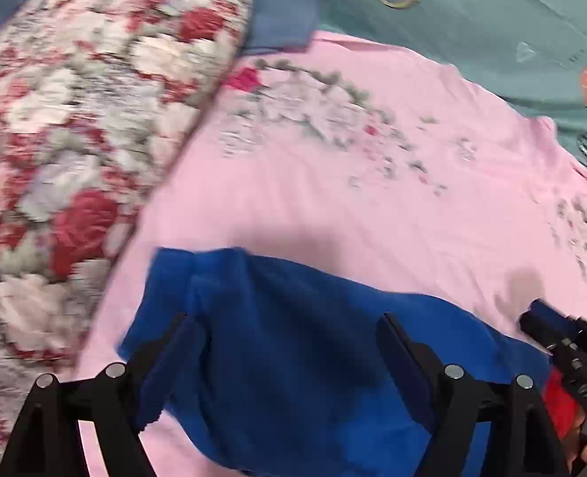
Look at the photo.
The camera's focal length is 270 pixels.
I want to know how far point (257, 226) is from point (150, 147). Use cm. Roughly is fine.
Somewhere around 13 centimeters.
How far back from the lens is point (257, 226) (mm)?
256 millimeters from the camera.
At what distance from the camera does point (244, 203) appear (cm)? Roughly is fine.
Close to 27 centimeters.
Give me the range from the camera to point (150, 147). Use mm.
223 millimeters from the camera.
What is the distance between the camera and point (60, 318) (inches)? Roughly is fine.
Close to 6 inches.
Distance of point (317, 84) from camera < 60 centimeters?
yep
